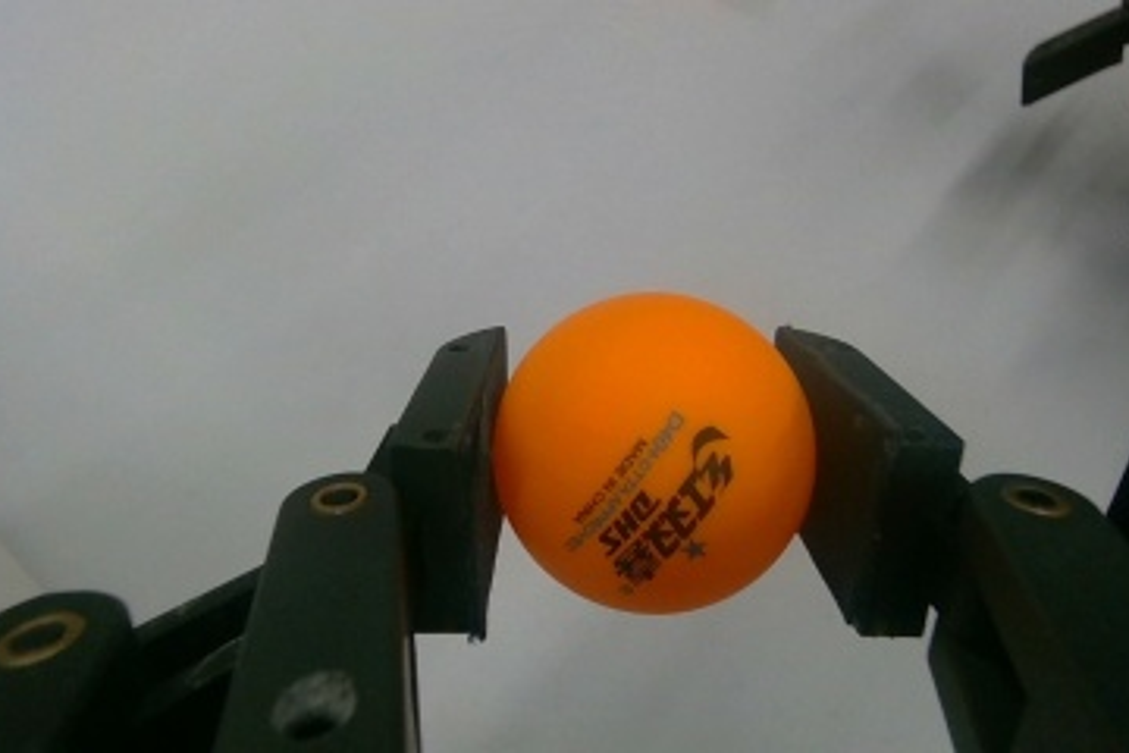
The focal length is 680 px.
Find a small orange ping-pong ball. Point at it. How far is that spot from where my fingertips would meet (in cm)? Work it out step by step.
Where the fingertips would meet: at (631, 388), depth ~ 11.2 cm
Small orange ping-pong ball: at (657, 434), depth ~ 8.1 cm
Ahead = object depth - fingertip depth = 8.1 - 11.2 = -3.1 cm
Right of the fingertips ~ 0.0 cm
Down from the fingertips ~ 0.5 cm
Straight-line distance = sqrt(ahead**2 + right**2 + down**2) = sqrt((-3.1)**2 + 0.0**2 + 0.5**2) = 3.1 cm
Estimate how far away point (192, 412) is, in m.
0.22
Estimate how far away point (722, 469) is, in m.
0.08
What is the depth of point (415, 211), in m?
0.26
